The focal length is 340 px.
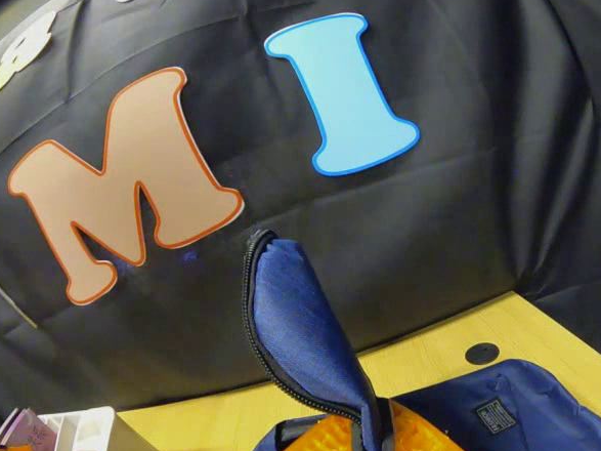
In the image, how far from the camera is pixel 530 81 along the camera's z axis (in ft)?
1.38

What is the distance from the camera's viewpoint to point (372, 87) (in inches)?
17.97

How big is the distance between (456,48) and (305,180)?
0.37m

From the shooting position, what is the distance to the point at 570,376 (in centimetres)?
26.1

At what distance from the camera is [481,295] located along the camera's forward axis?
51.1 cm

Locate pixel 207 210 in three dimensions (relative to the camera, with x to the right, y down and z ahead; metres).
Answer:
(-0.140, -0.028, 0.476)

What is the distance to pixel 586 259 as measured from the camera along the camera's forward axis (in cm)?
44.2

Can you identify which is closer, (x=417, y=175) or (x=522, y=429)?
(x=522, y=429)

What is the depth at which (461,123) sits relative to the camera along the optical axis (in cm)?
45.0

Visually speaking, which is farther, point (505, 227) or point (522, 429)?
point (505, 227)

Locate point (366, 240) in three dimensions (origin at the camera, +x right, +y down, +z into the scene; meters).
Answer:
(0.097, 0.025, 0.480)

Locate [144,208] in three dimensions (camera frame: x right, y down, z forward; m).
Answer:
(-0.246, -0.037, 0.472)

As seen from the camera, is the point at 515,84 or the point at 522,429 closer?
the point at 522,429

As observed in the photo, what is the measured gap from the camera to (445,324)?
1.729 feet

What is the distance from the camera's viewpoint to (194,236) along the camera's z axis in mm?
482

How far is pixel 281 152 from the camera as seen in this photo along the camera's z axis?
0.47 m

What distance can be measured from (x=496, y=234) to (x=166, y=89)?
61.0cm

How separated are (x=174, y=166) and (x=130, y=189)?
0.276ft

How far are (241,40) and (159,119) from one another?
192 mm

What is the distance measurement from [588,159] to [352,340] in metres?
0.58

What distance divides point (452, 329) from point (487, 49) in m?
0.58
